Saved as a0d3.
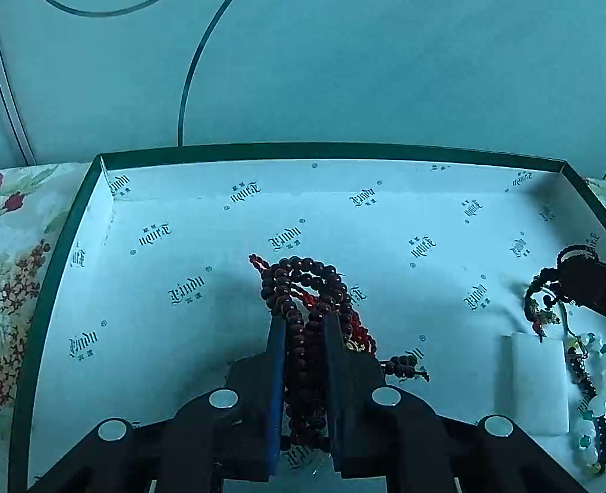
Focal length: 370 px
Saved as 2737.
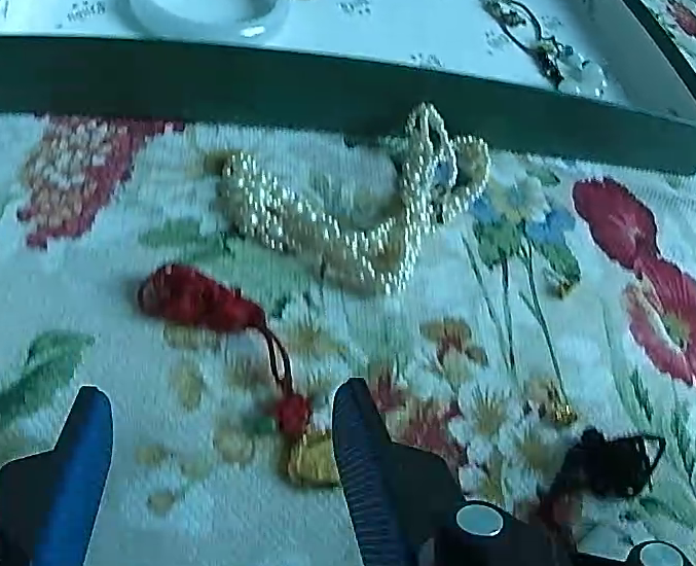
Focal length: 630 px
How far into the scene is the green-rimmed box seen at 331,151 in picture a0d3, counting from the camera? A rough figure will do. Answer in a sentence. The camera depth at the green-rimmed box seen at 331,151 in picture a0d3 is 203 millimetres.
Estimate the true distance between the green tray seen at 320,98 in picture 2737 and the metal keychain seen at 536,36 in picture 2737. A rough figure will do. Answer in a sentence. Measured in 3D, the distance from the green tray seen at 320,98 in picture 2737 to the metal keychain seen at 536,36 in picture 2737 is 171 millimetres.
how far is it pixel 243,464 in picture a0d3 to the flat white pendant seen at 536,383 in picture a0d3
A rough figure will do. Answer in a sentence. The vector from pixel 243,464 in picture a0d3 to the flat white pendant seen at 536,383 in picture a0d3 has a length of 152 millimetres.
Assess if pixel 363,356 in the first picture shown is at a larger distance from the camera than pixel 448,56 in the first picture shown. no
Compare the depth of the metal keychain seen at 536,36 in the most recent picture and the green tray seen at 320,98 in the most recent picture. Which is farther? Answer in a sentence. Between the metal keychain seen at 536,36 in the most recent picture and the green tray seen at 320,98 in the most recent picture, the object deeper in the scene is the metal keychain.
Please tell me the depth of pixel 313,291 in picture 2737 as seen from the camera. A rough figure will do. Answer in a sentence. The camera sees pixel 313,291 in picture 2737 at a depth of 190 millimetres.
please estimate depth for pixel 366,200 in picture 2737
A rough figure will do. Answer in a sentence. Along the camera's viewing axis, pixel 366,200 in picture 2737 is 217 millimetres out.
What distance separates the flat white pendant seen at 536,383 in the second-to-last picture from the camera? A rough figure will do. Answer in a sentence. The distance from the camera to the flat white pendant seen at 536,383 in the second-to-last picture comes out to 145 millimetres.
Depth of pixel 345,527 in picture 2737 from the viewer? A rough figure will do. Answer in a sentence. Pixel 345,527 in picture 2737 sits 155 millimetres from the camera.
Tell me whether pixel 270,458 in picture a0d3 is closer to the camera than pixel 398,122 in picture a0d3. yes
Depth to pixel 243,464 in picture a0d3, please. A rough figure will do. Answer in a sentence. The estimated depth of pixel 243,464 in picture a0d3 from the camera is 66 millimetres.
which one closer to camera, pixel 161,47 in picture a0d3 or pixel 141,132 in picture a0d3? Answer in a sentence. Of pixel 161,47 in picture a0d3 and pixel 141,132 in picture a0d3, the one in front from the camera's view is pixel 161,47 in picture a0d3.
